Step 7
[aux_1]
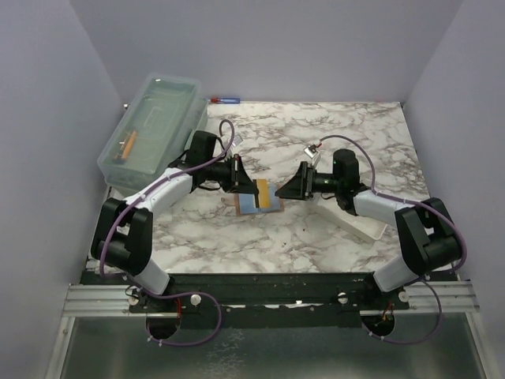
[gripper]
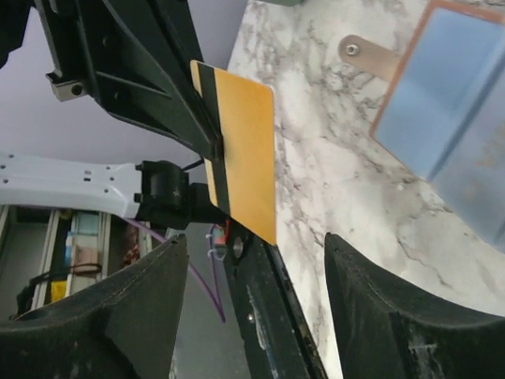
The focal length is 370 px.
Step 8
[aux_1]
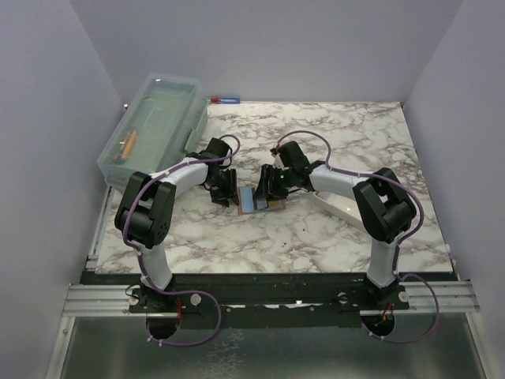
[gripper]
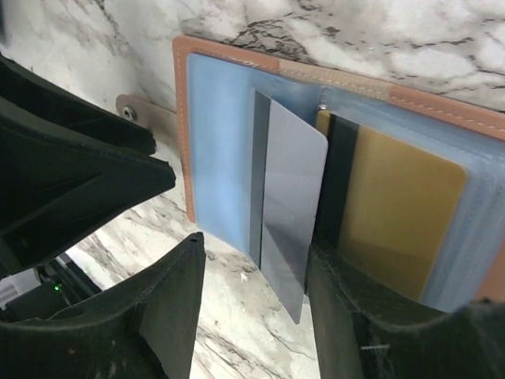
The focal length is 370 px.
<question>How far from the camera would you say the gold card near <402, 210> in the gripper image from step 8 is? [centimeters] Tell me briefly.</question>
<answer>11 cm or so.</answer>
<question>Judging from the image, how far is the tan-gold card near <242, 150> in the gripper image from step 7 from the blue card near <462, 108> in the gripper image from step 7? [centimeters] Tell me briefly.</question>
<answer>Close to 14 cm.</answer>
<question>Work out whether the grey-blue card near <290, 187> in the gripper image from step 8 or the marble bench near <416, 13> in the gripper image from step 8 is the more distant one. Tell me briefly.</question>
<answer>That would be the grey-blue card.</answer>
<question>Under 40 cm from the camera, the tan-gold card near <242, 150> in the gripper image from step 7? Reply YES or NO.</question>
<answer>YES</answer>
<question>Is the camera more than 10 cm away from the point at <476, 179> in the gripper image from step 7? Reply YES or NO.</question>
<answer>YES</answer>
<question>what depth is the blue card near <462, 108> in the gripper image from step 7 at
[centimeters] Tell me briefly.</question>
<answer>The depth is 21 cm.</answer>
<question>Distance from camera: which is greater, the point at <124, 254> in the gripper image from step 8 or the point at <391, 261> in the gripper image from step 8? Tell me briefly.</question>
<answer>The point at <124, 254> in the gripper image from step 8 is more distant.</answer>
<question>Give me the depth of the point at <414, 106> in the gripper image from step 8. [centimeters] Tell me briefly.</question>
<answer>Looks like 11 cm.</answer>
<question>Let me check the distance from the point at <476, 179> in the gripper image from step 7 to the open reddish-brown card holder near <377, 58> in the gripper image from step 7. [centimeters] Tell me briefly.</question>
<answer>It's about 13 cm.</answer>
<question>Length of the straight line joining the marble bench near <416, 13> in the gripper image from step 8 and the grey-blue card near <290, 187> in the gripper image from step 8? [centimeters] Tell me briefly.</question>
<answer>Best guess: 7 cm.</answer>
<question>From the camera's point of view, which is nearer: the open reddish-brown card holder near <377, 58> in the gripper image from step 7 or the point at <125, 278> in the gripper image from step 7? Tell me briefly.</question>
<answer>The point at <125, 278> in the gripper image from step 7 sits closer.</answer>
